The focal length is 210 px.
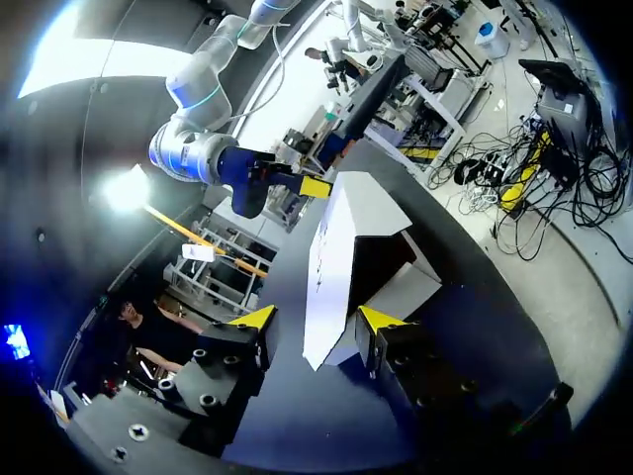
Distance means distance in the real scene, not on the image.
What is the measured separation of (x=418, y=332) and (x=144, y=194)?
165.3 cm

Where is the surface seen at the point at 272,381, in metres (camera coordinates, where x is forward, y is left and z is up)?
(0.285, 0.078, -0.255)

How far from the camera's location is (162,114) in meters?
2.353

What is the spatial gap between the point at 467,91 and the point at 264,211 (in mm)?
4668

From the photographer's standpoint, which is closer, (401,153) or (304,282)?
(304,282)

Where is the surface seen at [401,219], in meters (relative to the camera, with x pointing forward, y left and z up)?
(0.136, -0.057, 0.009)

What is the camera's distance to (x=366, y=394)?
0.130 m

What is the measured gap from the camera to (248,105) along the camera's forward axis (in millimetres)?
3883

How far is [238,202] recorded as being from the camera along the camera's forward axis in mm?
310

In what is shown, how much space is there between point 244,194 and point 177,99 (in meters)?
0.269

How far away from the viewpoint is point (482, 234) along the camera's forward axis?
80.2 cm

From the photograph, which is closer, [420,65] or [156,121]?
[420,65]

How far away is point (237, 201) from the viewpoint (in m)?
0.309

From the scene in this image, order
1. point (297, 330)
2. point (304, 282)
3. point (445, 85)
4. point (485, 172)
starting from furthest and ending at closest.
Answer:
point (445, 85)
point (485, 172)
point (304, 282)
point (297, 330)

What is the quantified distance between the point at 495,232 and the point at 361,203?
0.980 metres

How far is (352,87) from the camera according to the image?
347.0cm

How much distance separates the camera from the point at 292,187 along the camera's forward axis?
10.95 inches

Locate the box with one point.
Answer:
(336, 257)
